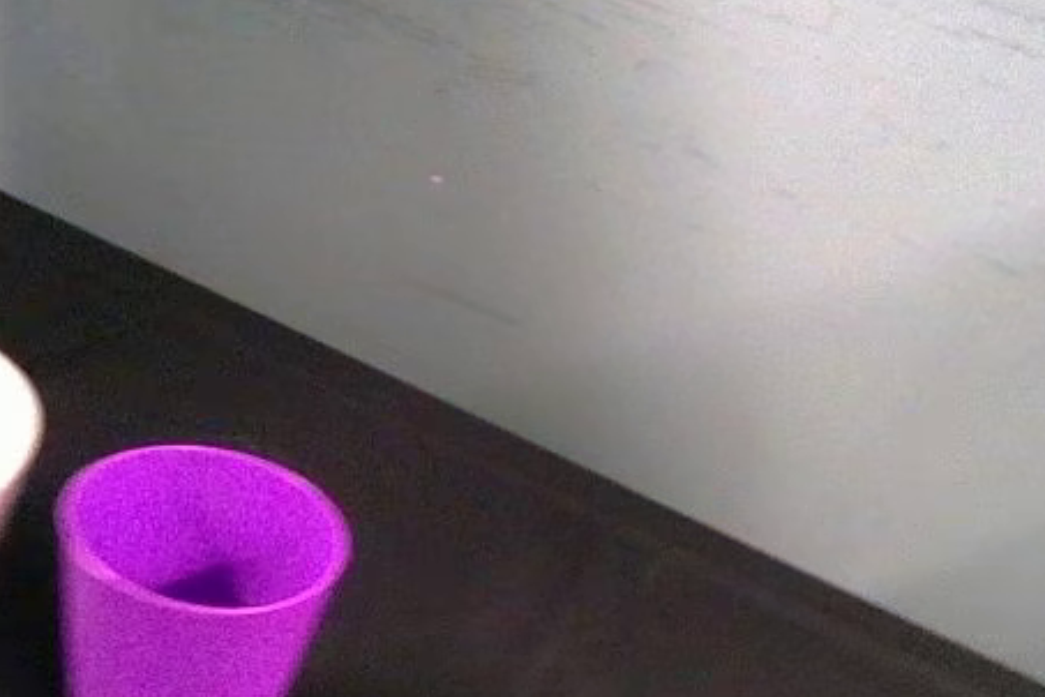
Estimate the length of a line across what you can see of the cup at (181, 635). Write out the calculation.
Real span ≈ 5.6 cm
Endpoints: (63, 641), (314, 630)
Span in pixels = sqrt((314 - 63)^2 + (641 - 630)^2) = 251 px
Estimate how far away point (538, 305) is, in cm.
76.8
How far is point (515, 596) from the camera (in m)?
0.36
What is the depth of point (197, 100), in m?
0.82
